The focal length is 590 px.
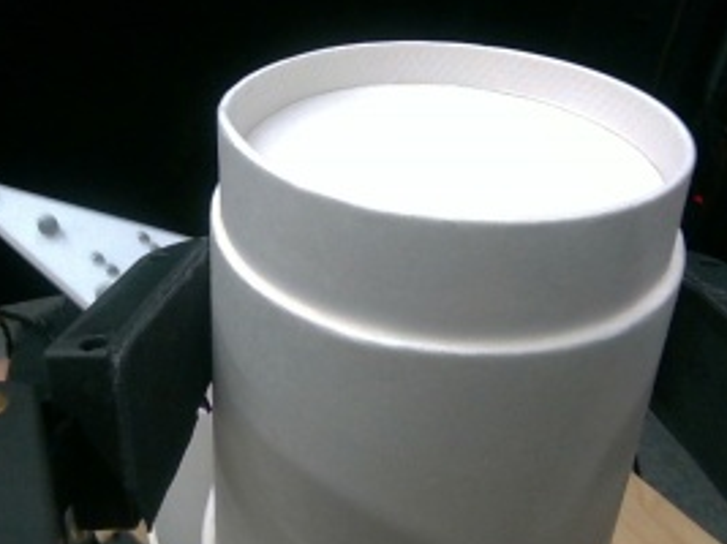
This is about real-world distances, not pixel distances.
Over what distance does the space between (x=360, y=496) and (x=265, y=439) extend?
0.52 inches

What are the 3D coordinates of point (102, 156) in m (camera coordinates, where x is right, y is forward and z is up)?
(-0.534, 1.196, 0.237)

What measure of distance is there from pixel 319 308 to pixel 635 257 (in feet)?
0.11

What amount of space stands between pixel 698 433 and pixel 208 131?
1.28 m

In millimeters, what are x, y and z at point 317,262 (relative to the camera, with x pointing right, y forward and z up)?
(-5, 60, 1)

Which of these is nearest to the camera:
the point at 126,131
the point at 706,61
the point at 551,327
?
the point at 551,327

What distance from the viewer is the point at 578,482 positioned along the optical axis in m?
0.07

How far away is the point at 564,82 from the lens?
0.09 m

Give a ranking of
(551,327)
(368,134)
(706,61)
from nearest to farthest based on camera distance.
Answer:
(551,327), (368,134), (706,61)

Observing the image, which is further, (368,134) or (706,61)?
(706,61)

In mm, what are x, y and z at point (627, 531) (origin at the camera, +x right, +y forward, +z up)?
(226, 512, -222)

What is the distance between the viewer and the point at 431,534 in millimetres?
70

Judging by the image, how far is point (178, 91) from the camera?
119.4 cm

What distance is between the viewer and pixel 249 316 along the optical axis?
0.07 metres

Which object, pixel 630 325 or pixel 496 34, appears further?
pixel 496 34

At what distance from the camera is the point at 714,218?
74.20 inches

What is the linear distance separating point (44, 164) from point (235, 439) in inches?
49.78

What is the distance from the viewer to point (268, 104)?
0.08 metres

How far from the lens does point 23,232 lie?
20.4 cm

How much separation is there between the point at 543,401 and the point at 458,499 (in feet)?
0.05

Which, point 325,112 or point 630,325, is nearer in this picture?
point 630,325

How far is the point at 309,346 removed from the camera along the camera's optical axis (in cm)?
6.3
